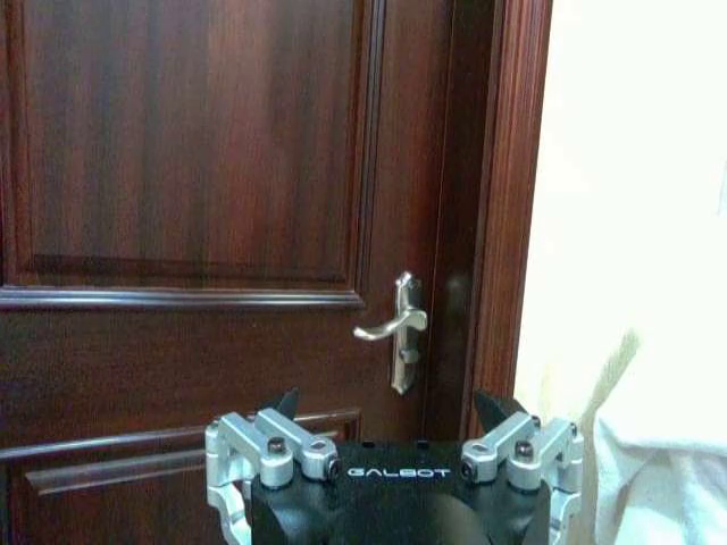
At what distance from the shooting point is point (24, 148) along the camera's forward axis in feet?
1.28

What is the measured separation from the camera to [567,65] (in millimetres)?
533

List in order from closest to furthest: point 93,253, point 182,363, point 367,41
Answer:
point 93,253 → point 182,363 → point 367,41

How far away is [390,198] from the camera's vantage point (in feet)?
1.84

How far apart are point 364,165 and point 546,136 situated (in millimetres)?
267

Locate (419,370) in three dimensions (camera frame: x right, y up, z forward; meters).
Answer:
(0.081, -0.114, 0.601)

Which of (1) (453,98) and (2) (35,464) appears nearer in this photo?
(2) (35,464)

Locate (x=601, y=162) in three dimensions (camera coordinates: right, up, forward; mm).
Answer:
(367, 136, 582)

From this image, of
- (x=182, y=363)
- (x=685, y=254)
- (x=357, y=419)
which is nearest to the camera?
(x=182, y=363)

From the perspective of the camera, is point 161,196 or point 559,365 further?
point 559,365

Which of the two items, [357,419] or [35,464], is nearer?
[35,464]

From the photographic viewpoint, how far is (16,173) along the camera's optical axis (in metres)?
0.39

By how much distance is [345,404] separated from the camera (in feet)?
1.87

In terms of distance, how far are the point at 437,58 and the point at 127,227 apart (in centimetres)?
46.1

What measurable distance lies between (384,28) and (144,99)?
321mm

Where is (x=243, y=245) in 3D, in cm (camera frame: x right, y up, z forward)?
(-16.8, 3.1, 49.0)

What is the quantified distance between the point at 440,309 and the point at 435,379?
0.09m

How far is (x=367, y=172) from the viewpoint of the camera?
0.54 meters

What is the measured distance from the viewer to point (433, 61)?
0.56 m

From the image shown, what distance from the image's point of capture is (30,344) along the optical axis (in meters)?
0.41

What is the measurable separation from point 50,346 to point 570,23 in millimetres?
743

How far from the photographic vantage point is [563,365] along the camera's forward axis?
600 mm

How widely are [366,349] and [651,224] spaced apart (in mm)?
529
